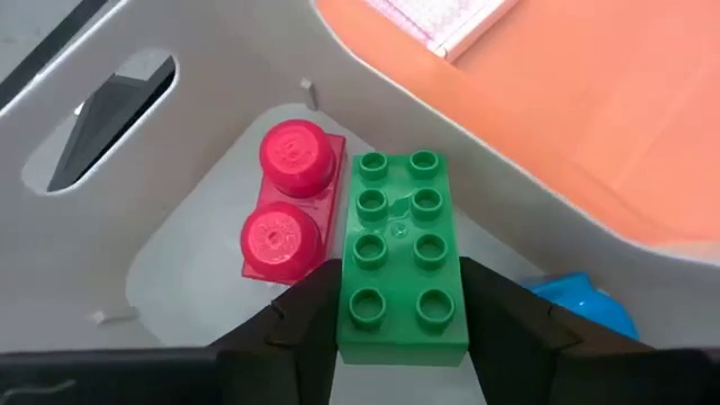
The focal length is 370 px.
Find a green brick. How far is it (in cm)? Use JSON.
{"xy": [401, 314], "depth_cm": 8.6}
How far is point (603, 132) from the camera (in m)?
0.168
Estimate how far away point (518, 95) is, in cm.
17.3
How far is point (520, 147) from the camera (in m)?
0.163
